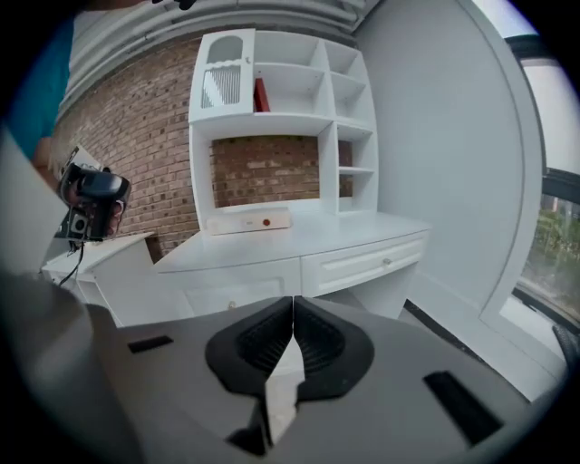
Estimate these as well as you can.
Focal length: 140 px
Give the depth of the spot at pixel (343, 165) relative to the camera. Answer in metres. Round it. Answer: 0.95 m
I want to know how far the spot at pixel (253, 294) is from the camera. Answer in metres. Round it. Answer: 0.34 m
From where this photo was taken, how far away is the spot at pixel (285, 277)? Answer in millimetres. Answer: 342 mm
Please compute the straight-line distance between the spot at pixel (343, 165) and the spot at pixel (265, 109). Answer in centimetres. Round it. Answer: 66 cm
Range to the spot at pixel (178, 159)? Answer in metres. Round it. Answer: 0.71 m
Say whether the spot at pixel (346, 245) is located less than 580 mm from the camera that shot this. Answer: yes
